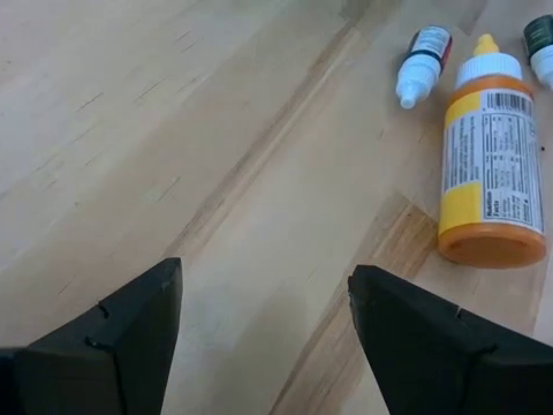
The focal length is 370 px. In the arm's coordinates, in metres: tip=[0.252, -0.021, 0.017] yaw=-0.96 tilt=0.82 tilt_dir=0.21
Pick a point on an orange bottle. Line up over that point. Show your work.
Orange bottle: at (492, 228)
Where the gripper would land: (246, 287)
Error right in the image ≈ 0.085 m
Error up in the image ≈ 0.021 m
Image right, in the arm's axes = (cos(yaw), sin(yaw)) = (cos(-0.96), sin(-0.96)) = (0.574, -0.819)
Image up, in the arm's axes = (-sin(yaw), cos(yaw)) = (0.819, 0.574)
Move = error right * image right + error up * image up = 0.085 * (0.574, -0.819) + 0.021 * (0.819, 0.574) = (0.066, -0.058) m
New position = tip + move = (0.252, -0.021) + (0.066, -0.058) = (0.318, -0.079) m
Distance to move = sqrt(0.066^2 + (-0.058)^2) = 0.088 m
Lined up to begin with (within 0.02 m)? 0.088 >= 0.02, so no
